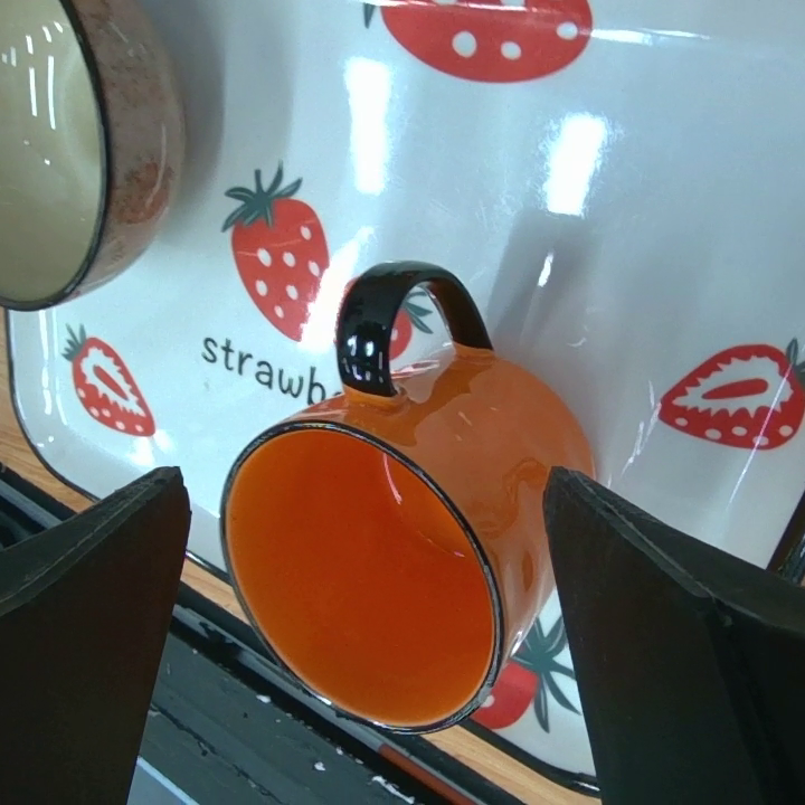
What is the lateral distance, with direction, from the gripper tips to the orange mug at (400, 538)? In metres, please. Roughly 0.013m to the right.
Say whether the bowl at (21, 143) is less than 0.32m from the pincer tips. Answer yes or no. yes
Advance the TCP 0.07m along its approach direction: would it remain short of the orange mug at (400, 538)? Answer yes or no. no
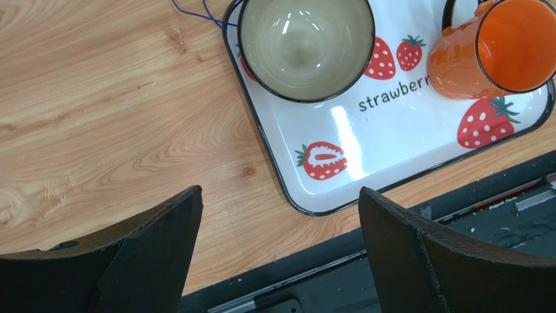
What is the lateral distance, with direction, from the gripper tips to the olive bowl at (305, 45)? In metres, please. Roughly 0.025m to the right.
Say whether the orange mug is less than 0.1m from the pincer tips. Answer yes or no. no
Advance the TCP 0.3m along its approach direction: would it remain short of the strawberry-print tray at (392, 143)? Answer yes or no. no
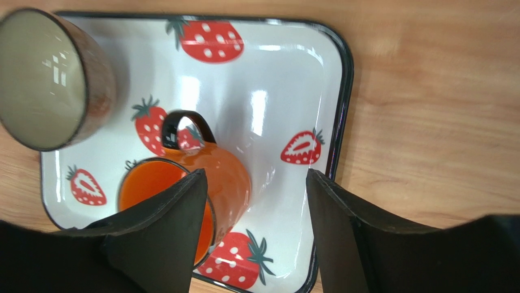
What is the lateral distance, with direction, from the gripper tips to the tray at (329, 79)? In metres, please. Roughly 0.061m to the right.
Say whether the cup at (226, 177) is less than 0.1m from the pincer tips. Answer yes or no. yes
